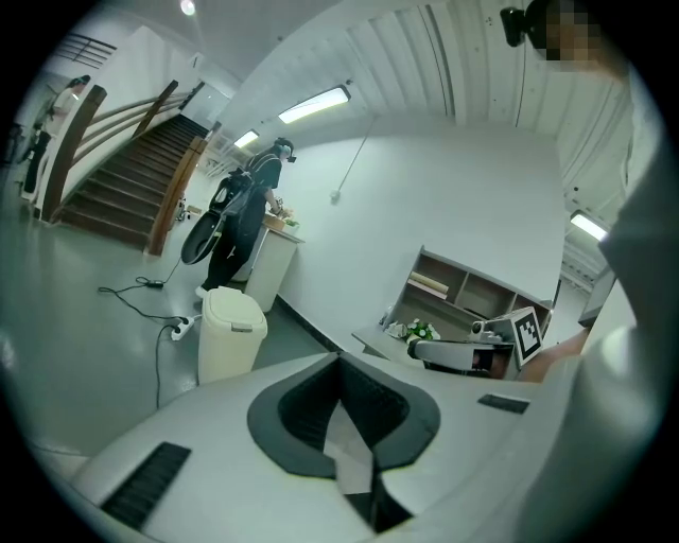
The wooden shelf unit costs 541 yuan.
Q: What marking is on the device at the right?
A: a black and white square marker
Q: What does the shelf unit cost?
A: The shelf unit costs 541 yuan.
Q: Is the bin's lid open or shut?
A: shut
Q: How far does the bin @ (230, 334) lie from the point of view of this shot, in meters? No need to be exact. Digits only.
A: 0.4
Q: Camera-to-surface at (225, 159) range, in meters? No need to be exact. Digits only.
A: 4.3
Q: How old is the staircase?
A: The photo can't show how old the staircase is.
Q: What's the range from the camera to the surface at (341, 160), in meters? No need to be exact. Digits only.
A: 1.7
